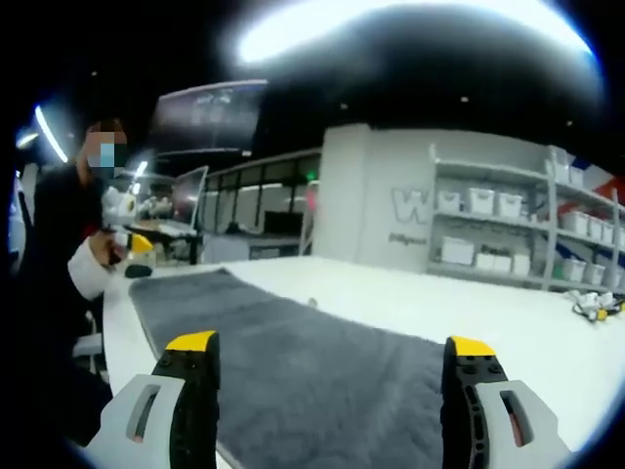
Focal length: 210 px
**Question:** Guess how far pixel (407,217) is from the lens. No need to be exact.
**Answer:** Approximately 2.60 metres

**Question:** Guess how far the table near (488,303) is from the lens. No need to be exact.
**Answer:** Approximately 0.52 metres

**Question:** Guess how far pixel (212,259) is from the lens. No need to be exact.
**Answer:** Approximately 2.37 metres

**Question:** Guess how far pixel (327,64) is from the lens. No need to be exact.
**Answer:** Approximately 1.71 metres

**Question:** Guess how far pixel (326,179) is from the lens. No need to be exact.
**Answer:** Approximately 2.94 metres

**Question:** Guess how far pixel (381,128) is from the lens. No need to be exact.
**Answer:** Approximately 2.71 metres

